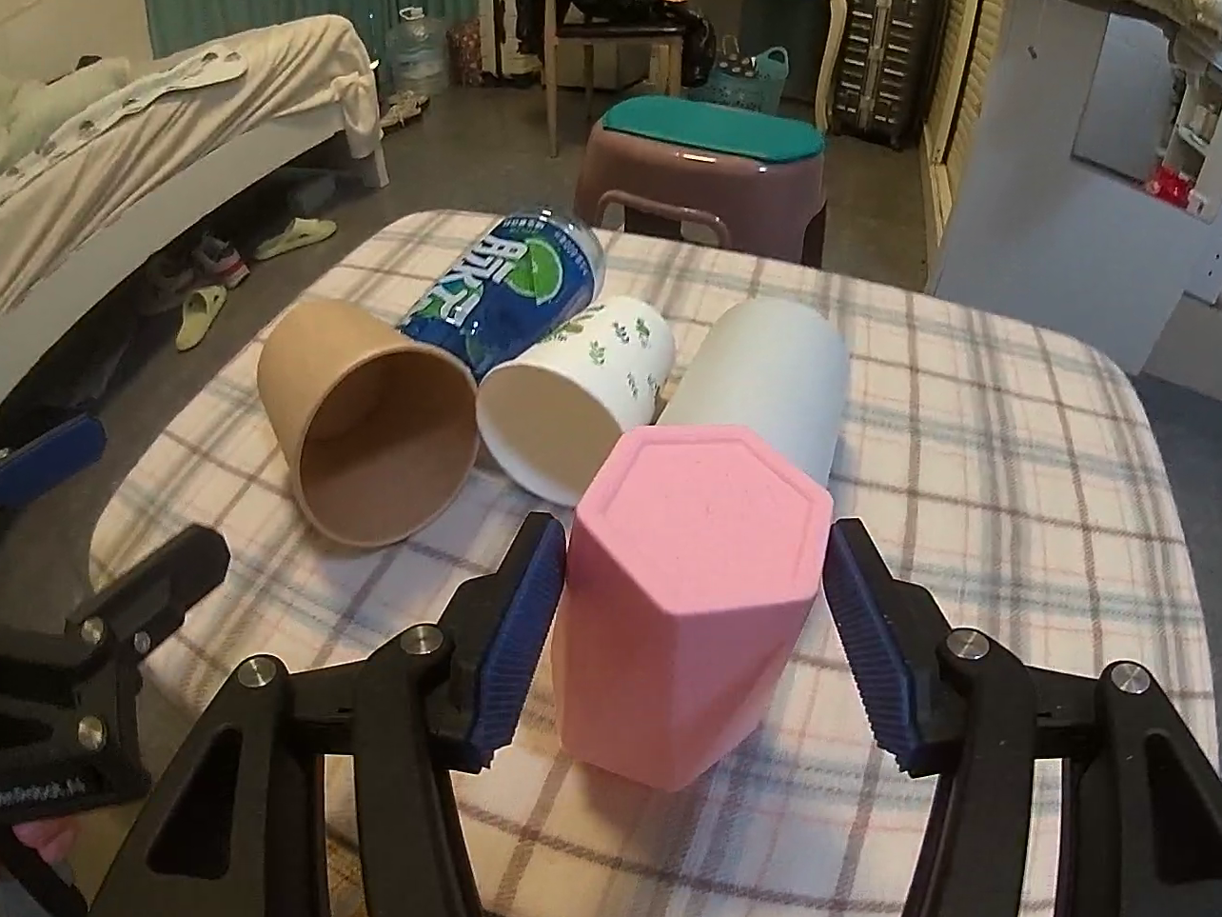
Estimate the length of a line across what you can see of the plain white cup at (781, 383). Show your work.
Physical size ≈ 6.3 cm
Edge pixels: (698, 351), (843, 407)
Size in pixels = √((843 - 698)² + (407 - 351)²) = 155 px
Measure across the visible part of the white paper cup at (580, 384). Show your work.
Physical size ≈ 9.9 cm
Edge pixels: (504, 469), (651, 306)
Size in pixels = √((651 - 504)² + (469 - 306)²) = 219 px
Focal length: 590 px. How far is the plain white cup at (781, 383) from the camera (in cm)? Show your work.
Depth = focal length · physical size / size in pixels = 590 · 6.3 / 155 = 24.0 cm
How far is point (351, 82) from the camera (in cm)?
129.1
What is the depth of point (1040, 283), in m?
1.116
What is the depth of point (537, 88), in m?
2.463
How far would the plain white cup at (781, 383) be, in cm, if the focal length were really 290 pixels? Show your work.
Depth = focal length · physical size / size in pixels = 290 · 6.3 / 155 = 11.8 cm
